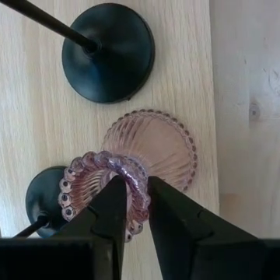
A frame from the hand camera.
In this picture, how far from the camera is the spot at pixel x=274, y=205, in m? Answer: 0.212 metres
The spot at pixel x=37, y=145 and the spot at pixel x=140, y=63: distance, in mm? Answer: 108 millimetres
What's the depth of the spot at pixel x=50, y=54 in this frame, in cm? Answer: 19.2 centimetres
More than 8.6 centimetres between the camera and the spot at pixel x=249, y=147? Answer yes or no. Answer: yes
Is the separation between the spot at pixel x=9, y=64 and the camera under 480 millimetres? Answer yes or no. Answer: yes
